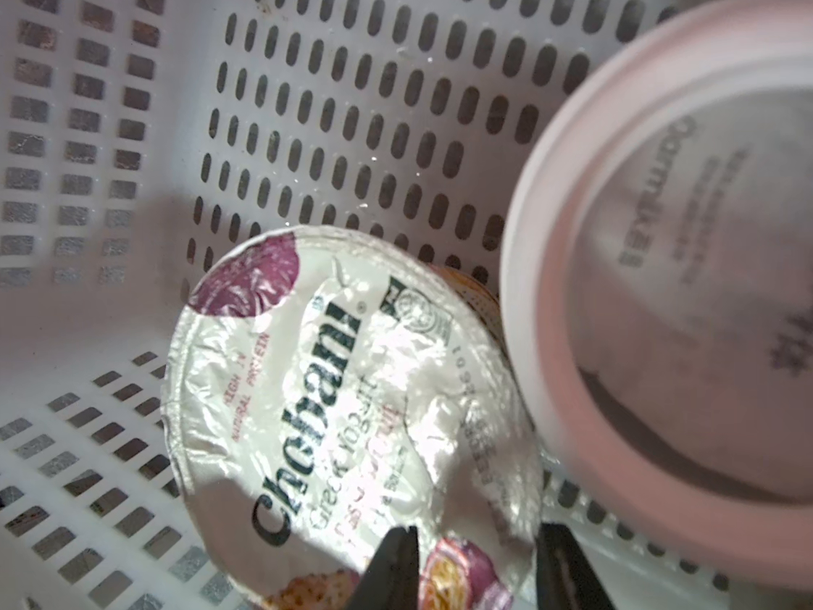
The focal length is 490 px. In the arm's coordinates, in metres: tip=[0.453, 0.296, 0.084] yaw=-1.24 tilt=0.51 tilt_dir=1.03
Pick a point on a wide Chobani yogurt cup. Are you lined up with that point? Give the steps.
Wide Chobani yogurt cup: pixel (345, 418)
Spot straight below the gripper: (481, 542)
Error right in the picture ≈ -0.031 m
Error up in the picture ≈ 0.020 m
Picture right, in the arm's axes = (cos(yaw), sin(yaw)) = (cos(-1.24), sin(-1.24)) = (0.325, -0.946)
Picture up, in the arm's axes = (-sin(yaw), cos(yaw)) = (0.946, 0.325)
Move = error right * picture right + error up * picture up = -0.031 * (0.325, -0.946) + 0.020 * (0.946, 0.325) = (0.009, 0.036) m
New position = tip + move = (0.453, 0.296) + (0.009, 0.036) = (0.462, 0.332) m
Length of the move = sqrt(0.009^2 + 0.036^2) = 0.037 m
Lined up (within 0.02 m)? 0.037 >= 0.02, so no
